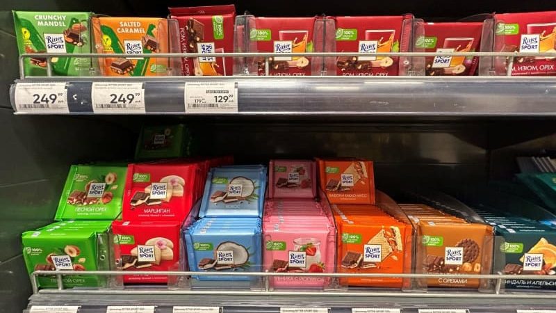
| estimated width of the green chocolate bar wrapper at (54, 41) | 106mm |
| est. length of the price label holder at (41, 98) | 58mm |
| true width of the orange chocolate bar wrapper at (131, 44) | 88mm |
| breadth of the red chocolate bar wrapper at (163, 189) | 82mm |
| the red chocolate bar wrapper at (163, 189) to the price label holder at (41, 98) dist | 173mm |
